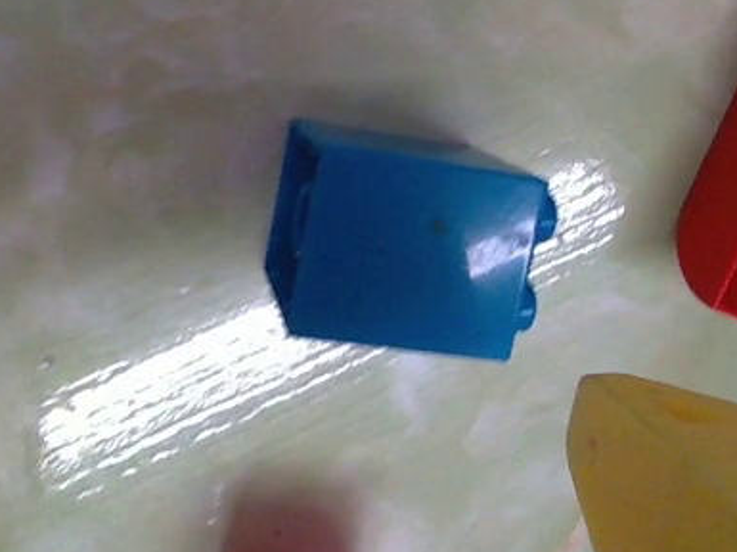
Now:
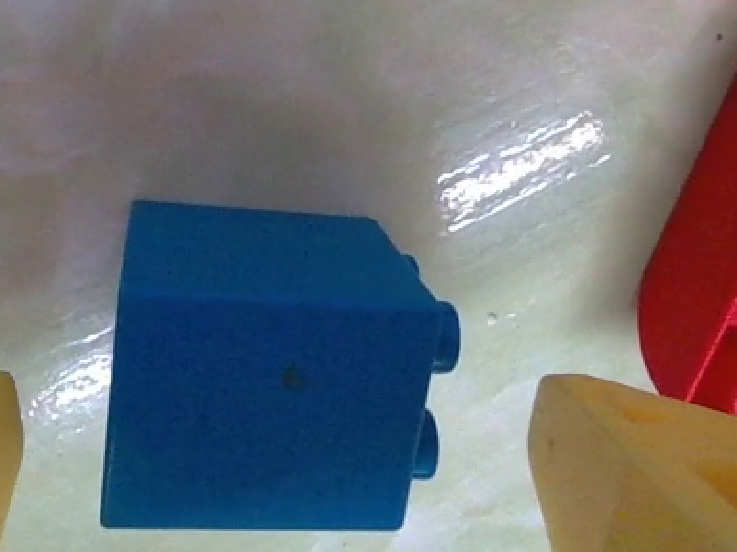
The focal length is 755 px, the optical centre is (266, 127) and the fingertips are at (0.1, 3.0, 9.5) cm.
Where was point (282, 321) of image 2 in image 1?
[433, 178]
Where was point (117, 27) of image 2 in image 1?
out of view
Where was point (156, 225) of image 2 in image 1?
[318, 128]
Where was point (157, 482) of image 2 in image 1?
[330, 298]
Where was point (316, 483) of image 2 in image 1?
[448, 312]
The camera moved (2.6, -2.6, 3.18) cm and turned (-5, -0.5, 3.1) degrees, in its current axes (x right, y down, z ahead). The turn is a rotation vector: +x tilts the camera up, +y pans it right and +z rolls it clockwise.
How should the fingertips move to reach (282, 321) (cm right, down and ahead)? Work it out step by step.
Match in image 1: (433, 178)
Lens distortion: small
With the camera's turn undone = (433, 178) rotated by (5, 0.5, -3.1) degrees = (440, 103)
Disparity in y = 103 - 321 = -218 px
Pixels from centre = 103 - 127 = -24 px
Depth = (focal length * move down - pixels from centre * move ahead) / disparity = (755 * (-2.6) - (-24) * 3.18) / (-218) = (-1963 - (-76.32)) / (-218) = -1886.68 / (-218) = 8.7 cm
Right of the camera = (x - centre x) * depth / focal length = (282 - 266) * 8.7 / 755 = 0.2 cm
Down from the camera = (y - centre y) * depth / focal length = (321 - 127) * 8.7 / 755 = 2.2 cm
From the fingertips = (right, down, depth) - fingertips = (0.2, 2.2, 8.7) - (0.1, 3.0, 9.5) = (0.1, -0.8, -0.8) cm
Would the fingertips close on that exact spot? maybe
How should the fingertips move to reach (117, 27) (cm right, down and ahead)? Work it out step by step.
Match in image 1: out of view, so can't triangulate
Estimated depth: about 10.9 cm
Right of the camera = (x - centre x) * depth / focal length = (117 - 266) * 10.9 / 755 = -2.2 cm
Down from the camera = (y - centre y) * depth / focal length = (27 - 127) * 10.9 / 755 = -1.4 cm
From the fingertips = (right, down, depth) - fingertips = (-2.2, -1.4, 10.9) - (0.1, 3.0, 9.5) = (-2.3, -4.4, 1.4) cm
Would the fingertips close on that exact spot? no
